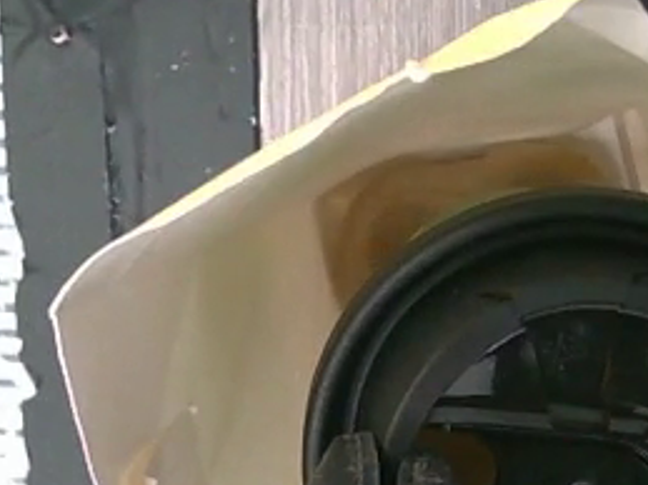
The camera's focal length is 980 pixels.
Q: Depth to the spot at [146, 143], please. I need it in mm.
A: 395 millimetres
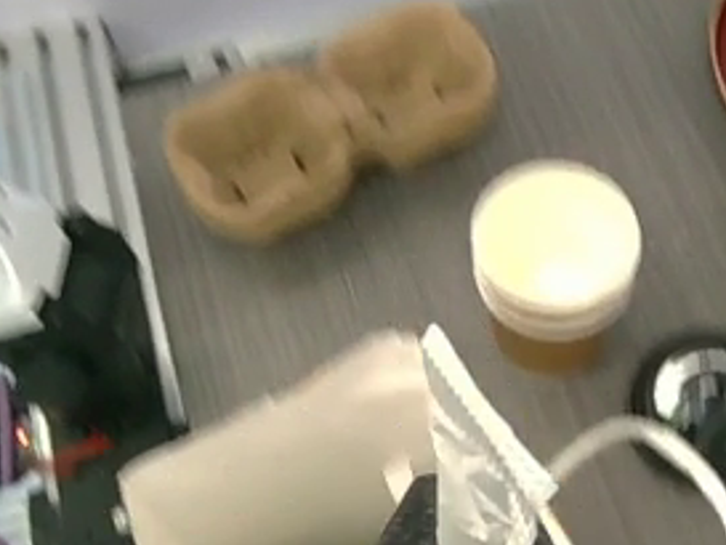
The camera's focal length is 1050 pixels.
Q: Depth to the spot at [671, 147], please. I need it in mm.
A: 709 millimetres
